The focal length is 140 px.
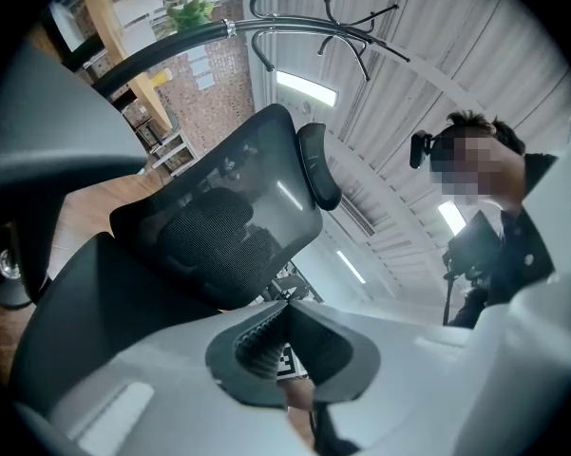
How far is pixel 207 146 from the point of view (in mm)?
2474

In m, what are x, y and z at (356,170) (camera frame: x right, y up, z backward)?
(1.145, 0.922, -2.078)

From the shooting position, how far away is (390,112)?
1.22 m

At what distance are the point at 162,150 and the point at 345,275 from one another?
501.1 centimetres

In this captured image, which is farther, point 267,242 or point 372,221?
point 372,221

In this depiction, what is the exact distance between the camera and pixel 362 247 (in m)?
3.13

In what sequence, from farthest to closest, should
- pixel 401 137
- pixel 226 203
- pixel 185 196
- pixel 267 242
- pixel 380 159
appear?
pixel 380 159 > pixel 401 137 > pixel 267 242 > pixel 226 203 > pixel 185 196

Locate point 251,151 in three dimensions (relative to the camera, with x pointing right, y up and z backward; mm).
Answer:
(-81, 181, -310)

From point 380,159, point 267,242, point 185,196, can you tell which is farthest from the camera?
point 380,159

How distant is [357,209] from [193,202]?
2.84m

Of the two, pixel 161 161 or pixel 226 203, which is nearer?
pixel 226 203

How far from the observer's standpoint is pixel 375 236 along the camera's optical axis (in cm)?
275.5

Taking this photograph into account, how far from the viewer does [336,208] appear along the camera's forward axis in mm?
2849

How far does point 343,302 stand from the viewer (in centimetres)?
356.1

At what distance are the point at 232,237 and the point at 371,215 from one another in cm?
286.8

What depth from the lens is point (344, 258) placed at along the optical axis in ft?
11.08

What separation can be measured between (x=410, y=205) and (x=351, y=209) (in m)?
1.07

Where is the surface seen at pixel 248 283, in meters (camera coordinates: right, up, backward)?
(-0.112, -0.169, -0.412)

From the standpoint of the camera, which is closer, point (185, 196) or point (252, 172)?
point (185, 196)

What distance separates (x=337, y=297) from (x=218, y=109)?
515.3cm

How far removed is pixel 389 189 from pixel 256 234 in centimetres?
233.5

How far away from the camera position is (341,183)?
277.5 centimetres

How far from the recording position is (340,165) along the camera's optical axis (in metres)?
2.47
